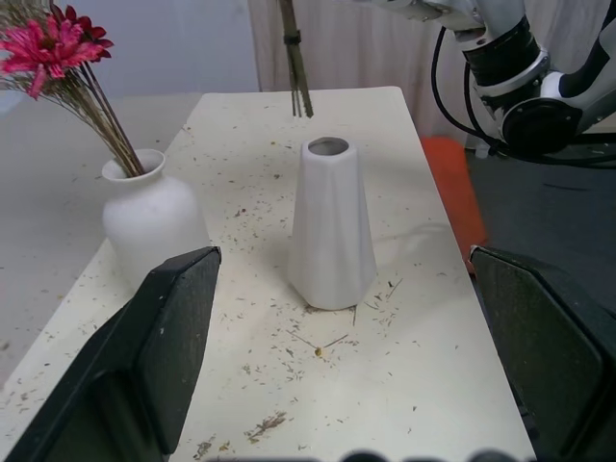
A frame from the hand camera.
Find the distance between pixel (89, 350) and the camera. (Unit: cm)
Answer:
about 6.2 centimetres
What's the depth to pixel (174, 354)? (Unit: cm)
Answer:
about 7.2 centimetres
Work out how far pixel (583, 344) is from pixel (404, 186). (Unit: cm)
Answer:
about 41.7 centimetres
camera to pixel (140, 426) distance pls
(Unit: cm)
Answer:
about 6.4 centimetres
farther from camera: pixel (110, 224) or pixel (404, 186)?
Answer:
pixel (404, 186)
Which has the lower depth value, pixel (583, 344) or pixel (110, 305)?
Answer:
pixel (583, 344)
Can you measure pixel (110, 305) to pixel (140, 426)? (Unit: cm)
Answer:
about 31.7 centimetres
